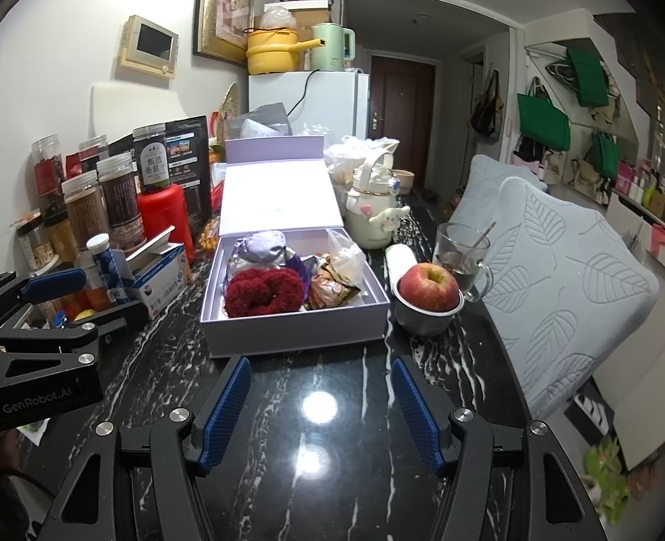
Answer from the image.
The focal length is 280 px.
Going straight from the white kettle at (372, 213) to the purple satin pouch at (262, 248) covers 215 millimetres.
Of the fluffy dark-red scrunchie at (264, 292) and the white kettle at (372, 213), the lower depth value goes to the fluffy dark-red scrunchie.
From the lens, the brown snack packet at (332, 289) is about 322 millimetres away.
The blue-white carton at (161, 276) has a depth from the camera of 355 millimetres.
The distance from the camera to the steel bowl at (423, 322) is 325 millimetres.
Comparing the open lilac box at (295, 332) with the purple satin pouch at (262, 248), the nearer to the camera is the open lilac box.
